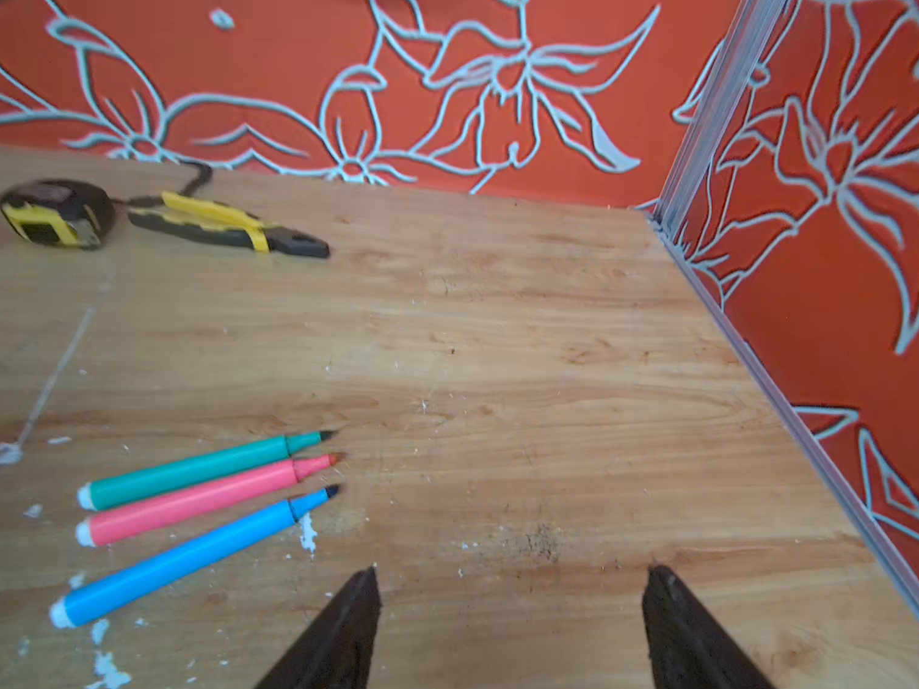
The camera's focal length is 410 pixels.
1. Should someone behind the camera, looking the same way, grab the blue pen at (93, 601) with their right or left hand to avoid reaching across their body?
left
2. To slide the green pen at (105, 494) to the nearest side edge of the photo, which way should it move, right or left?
left
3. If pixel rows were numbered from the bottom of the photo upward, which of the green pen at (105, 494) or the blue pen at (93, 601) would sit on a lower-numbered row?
the blue pen
